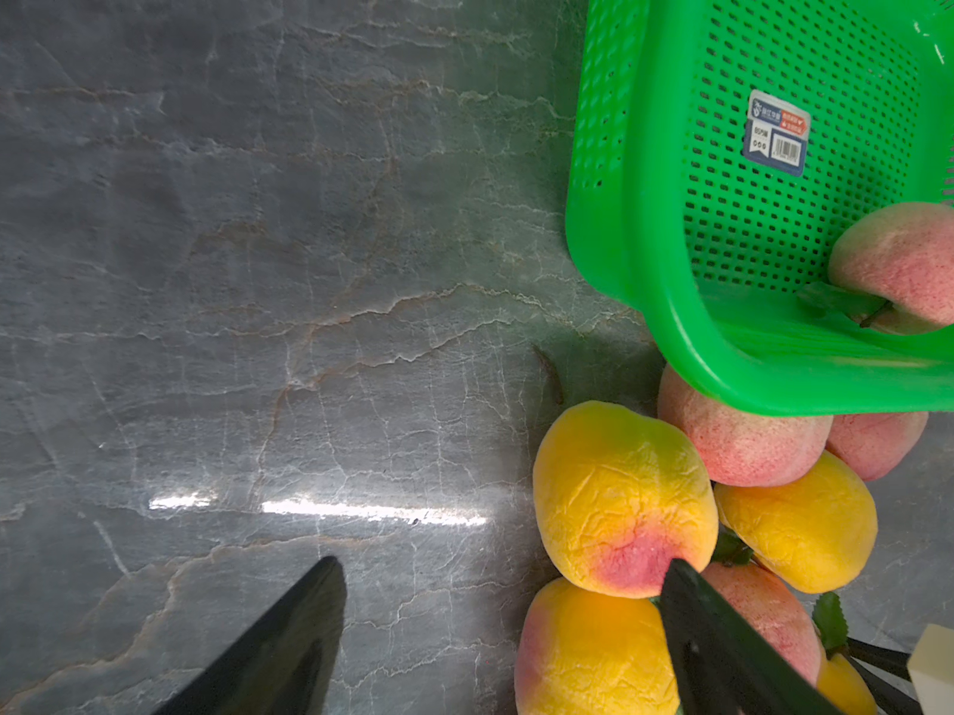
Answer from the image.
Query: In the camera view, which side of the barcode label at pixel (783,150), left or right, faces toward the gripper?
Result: left
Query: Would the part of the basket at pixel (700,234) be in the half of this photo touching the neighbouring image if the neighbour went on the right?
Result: yes
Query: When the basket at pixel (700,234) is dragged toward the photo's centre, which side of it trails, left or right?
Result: right
